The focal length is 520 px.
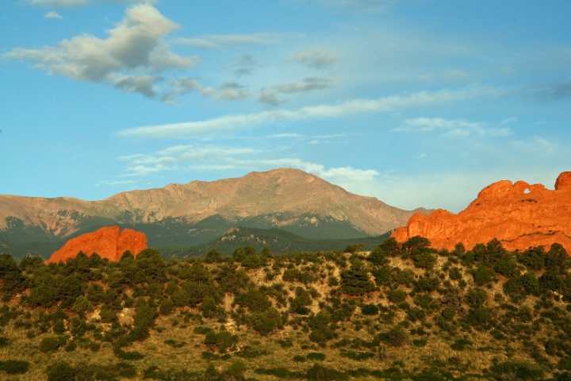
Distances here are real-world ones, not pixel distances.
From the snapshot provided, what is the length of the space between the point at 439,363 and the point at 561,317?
82.3 feet

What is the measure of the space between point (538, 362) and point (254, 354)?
36.2 metres

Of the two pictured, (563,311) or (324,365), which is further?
(563,311)

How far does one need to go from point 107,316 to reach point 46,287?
11357 mm

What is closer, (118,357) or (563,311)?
(118,357)

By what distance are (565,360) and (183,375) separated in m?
47.5

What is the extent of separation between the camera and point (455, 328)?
7731 centimetres

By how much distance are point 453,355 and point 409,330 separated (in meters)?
10.2

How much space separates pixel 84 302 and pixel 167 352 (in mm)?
16923

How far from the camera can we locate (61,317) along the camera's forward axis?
74.8 meters

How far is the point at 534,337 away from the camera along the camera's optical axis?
2889 inches

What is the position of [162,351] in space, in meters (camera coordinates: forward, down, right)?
(70.19, 21.53, -16.43)

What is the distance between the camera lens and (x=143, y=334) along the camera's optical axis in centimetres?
7312

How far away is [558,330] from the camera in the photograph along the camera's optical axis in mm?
74250

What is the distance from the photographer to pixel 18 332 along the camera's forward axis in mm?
70875

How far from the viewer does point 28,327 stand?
72.2 m

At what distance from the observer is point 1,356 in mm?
63188

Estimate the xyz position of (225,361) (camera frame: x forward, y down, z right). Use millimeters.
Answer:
(66438, 21692, -7600)

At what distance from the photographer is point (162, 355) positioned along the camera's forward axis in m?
68.7

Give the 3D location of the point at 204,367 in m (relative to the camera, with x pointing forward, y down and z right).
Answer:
(63.97, 21.56, -9.93)
